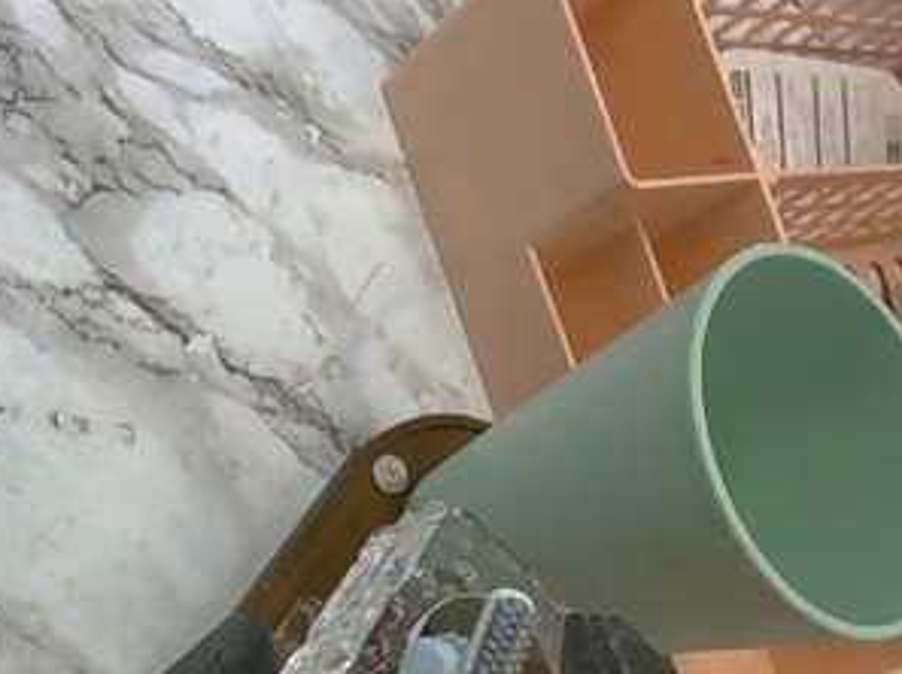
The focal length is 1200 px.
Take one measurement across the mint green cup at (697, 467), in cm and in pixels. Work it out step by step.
Actual size ~ 7.6 cm
Endpoints: (610, 344), (819, 639)
Apparent size = sqrt((819 - 610)**2 + (639 - 344)**2) = 362 px
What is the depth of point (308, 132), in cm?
38.8
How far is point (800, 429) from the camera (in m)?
0.30
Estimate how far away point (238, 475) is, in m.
0.34
